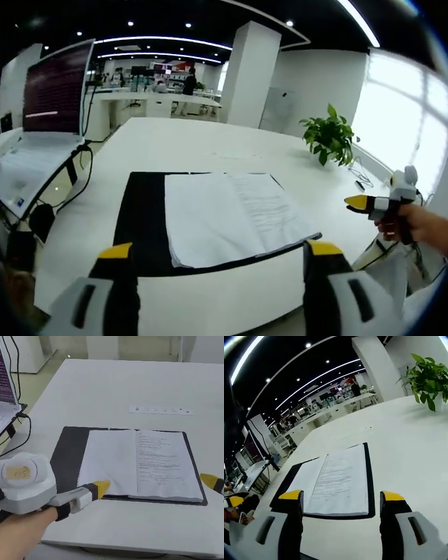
(1) How much distance separates the camera from the potted plant @ <330, 135>? Report lengths in inches. Round it. Leave out the unit.
Solution: 30
(2) I need to know if pixel <167, 182> is closer than 7.4 in to the camera.
Solution: No
(3) How far into the scene is pixel <281, 264>, counting from the camera? Report lengths in inches. Round it. Leave out the unit.
Solution: 10
(4) how far away is pixel <292, 66> from the camera in this shot
Report lengths in inches. Round it. Leave out the unit.
Solution: 115
(5) distance camera pixel <335, 217>
Report lengths in inches. Round it. Leave out the unit.
Solution: 17
(6) Determine whether pixel <229, 117> is located at a distance greater than 200 in from the camera.
Solution: No
(7) How far does the camera sit from pixel <207, 275>? Report lengths in inches. Round it. Leave out the unit.
Solution: 9
(8) Need depth of pixel <130, 51> from the camera. Report lengths in inches. Round it. Leave out the unit.
Solution: 166
